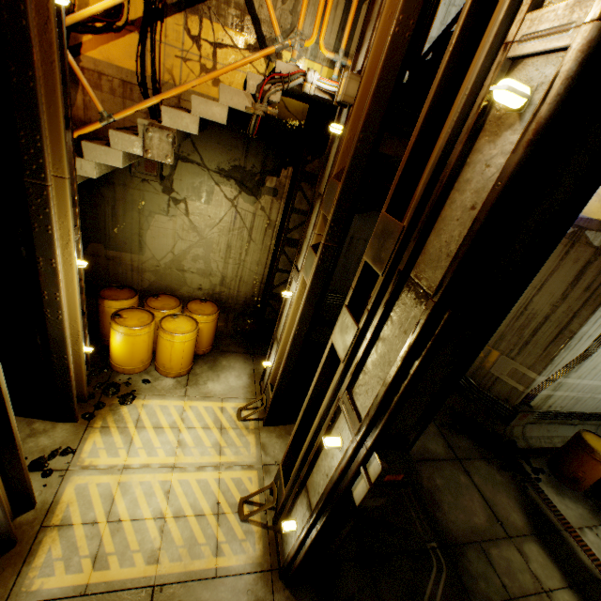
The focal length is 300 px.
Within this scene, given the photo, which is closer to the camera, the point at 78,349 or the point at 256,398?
the point at 78,349

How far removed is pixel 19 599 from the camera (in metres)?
3.36

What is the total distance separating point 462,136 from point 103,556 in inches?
234

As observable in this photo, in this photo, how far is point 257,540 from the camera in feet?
14.6

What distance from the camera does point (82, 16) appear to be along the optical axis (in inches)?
143

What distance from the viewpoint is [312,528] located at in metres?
3.46

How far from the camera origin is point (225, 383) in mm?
6816

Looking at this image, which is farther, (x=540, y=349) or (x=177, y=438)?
(x=540, y=349)

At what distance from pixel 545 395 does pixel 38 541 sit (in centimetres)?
994

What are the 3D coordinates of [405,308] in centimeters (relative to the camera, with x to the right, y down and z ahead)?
(85, 6, 243)

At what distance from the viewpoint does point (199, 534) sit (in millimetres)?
4305

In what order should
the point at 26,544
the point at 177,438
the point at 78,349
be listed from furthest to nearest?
the point at 177,438 > the point at 78,349 > the point at 26,544

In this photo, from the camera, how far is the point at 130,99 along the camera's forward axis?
561 cm

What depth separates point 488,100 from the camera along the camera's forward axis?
189 cm

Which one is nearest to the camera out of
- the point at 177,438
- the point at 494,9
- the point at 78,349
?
the point at 494,9

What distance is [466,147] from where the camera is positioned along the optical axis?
2018 millimetres

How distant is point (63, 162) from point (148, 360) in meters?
4.11

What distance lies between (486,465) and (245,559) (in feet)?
18.7

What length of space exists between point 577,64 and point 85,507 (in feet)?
21.4

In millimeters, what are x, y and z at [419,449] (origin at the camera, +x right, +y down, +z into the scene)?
(2658, 3330, 6723)

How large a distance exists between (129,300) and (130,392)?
1.94 m

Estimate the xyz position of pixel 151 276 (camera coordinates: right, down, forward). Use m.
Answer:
(-3.70, -0.59, 7.46)
